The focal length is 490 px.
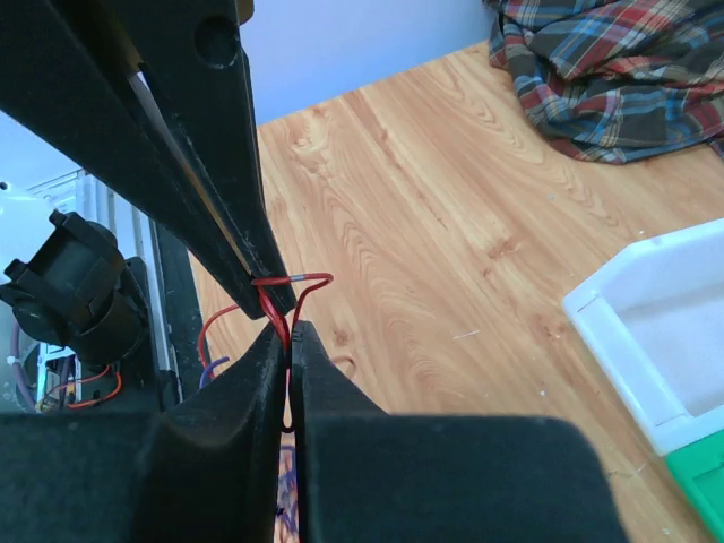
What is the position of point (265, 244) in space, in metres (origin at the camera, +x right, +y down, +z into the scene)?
(-0.024, -0.007, 0.120)

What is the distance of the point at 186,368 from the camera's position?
17.22 inches

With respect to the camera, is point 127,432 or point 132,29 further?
point 132,29

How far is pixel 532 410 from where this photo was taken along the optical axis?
369 mm

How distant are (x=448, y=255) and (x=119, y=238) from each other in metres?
0.37

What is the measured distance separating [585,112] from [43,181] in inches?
26.15

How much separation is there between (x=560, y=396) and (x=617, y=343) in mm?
56

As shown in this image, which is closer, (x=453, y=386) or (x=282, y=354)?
(x=282, y=354)

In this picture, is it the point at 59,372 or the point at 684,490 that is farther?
the point at 59,372

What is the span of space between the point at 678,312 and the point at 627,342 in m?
0.09

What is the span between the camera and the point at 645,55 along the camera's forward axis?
54.1cm

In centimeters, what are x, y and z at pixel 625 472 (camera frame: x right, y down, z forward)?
(17.2, 13.2, 33.8)

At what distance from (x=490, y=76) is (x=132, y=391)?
0.55 metres

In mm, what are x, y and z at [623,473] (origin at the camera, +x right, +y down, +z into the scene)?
(171, 133, 338)

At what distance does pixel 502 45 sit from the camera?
620 millimetres

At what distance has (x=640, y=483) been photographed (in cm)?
33.3

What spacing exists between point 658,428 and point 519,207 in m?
0.23

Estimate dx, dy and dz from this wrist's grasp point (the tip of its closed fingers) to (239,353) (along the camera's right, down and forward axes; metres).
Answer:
(-0.089, 0.055, 0.279)

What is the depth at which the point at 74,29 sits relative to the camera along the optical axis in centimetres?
6.9

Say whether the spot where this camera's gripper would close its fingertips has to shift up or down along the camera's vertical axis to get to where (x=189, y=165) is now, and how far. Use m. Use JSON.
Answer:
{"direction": "up", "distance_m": 0.041}

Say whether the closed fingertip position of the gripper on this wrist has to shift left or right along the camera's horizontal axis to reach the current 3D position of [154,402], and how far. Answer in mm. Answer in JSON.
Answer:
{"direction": "left", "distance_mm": 157}

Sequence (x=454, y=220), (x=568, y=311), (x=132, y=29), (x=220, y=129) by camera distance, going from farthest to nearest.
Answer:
(x=454, y=220) → (x=568, y=311) → (x=220, y=129) → (x=132, y=29)

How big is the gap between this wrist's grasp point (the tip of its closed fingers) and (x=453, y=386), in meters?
0.27

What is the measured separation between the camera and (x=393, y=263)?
0.47m

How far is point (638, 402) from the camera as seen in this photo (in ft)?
1.09

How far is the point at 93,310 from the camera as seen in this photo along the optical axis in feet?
1.17

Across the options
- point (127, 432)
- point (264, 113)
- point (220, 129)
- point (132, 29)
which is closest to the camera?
point (127, 432)
